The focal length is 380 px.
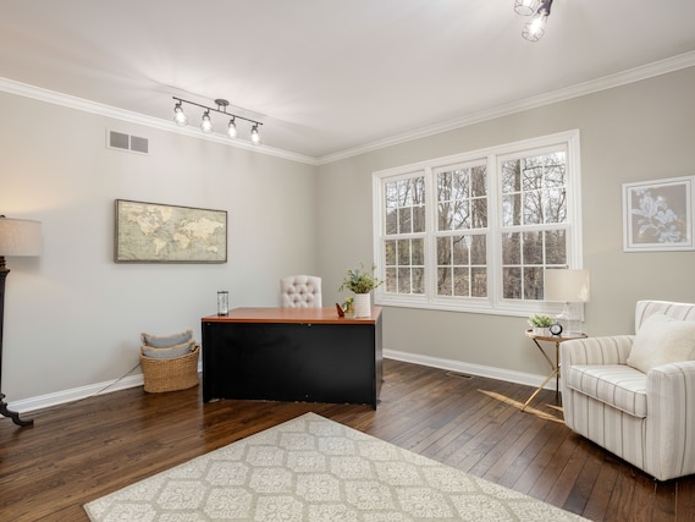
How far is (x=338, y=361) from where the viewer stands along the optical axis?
3234 mm

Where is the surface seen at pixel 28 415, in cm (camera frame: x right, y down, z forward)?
(-262, 127, 325)

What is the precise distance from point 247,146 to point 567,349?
4.13 m

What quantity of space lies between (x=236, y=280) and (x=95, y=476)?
266 centimetres

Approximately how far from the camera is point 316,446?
8.31 ft

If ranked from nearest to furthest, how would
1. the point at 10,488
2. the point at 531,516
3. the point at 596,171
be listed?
the point at 531,516, the point at 10,488, the point at 596,171

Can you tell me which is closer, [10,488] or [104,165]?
[10,488]

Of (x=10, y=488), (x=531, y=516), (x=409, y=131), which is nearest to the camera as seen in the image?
(x=531, y=516)

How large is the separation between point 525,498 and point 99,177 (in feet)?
13.9

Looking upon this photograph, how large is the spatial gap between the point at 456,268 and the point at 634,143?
1975mm

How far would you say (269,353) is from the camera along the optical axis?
3.36 m

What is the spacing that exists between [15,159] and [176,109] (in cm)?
135

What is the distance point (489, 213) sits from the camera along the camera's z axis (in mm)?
3960

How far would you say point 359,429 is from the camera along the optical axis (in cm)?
279

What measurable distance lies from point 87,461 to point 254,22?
2979mm

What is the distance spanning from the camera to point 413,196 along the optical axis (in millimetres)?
4696

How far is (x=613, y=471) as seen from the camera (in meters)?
2.15

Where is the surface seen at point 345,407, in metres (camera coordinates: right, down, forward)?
(-0.02, 1.24, 3.23)

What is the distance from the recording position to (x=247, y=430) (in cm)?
281

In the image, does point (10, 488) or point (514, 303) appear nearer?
point (10, 488)

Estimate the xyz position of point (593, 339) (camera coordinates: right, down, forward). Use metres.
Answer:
(1.76, 0.56, 2.65)

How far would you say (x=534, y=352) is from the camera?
3608 mm

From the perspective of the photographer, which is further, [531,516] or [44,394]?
[44,394]
